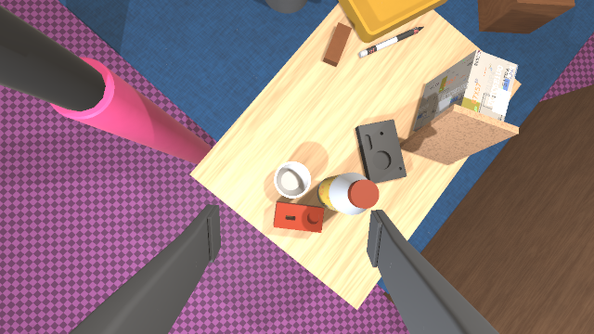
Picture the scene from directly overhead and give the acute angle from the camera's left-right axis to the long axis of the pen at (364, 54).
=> 26°
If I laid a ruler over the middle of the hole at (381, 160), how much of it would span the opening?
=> 2.9 centimeters
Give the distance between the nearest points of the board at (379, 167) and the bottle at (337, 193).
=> 3.1 centimeters
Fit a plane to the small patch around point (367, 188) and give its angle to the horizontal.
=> 0°
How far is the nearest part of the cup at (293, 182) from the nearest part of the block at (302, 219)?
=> 0.8 centimeters
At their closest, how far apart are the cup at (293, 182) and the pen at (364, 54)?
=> 20.2 centimeters
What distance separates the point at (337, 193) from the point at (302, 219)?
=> 8.8 centimeters
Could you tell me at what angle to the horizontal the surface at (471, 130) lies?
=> 78°
